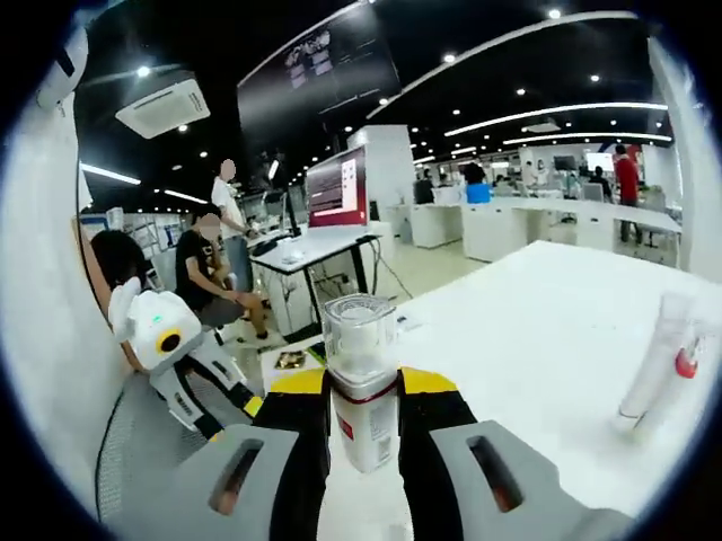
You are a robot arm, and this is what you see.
[INFO] viewer distance to pixel (438, 218): 3.73 metres
[INFO] viewer distance to pixel (474, 240): 2.88 metres
[INFO] pixel (397, 231) z-depth: 4.75 metres
[INFO] pixel (397, 231) / pixel (474, 240) distance: 2.05 metres
[INFO] pixel (491, 162) depth estimate: 4.96 metres
[INFO] Distance (pixel (491, 162), pixel (345, 282)): 5.08 metres
[INFO] pixel (345, 282) depth value: 2.35 metres
[INFO] camera range gap pixel (411, 292) over pixel (481, 280): 1.81 metres
